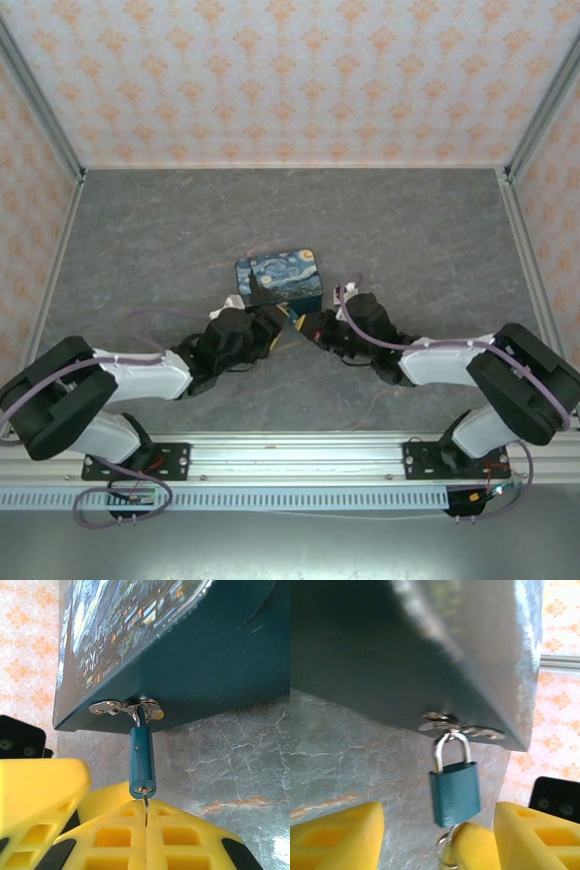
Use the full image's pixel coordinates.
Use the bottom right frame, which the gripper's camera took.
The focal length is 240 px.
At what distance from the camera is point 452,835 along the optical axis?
112mm

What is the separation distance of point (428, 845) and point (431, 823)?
2.9cm

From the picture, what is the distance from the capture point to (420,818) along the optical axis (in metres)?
0.24

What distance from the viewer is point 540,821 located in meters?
0.07

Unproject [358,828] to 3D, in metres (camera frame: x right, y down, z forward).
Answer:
(-0.023, 0.030, 0.069)

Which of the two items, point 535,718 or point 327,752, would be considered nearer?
point 327,752

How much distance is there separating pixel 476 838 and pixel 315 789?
0.279 feet

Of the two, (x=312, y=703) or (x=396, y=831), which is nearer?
(x=312, y=703)

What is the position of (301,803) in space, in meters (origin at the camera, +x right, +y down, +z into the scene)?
(-0.067, 0.039, 0.118)

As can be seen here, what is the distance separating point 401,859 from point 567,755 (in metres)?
0.60

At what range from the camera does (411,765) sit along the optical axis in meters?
0.20

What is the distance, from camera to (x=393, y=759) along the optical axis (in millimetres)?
178

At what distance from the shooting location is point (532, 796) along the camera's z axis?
190mm

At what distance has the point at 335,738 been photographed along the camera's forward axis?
5.04 inches

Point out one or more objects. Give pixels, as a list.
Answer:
- key ring (446, 855)

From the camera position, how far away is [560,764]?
0.66 meters

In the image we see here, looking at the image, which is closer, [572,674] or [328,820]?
[328,820]
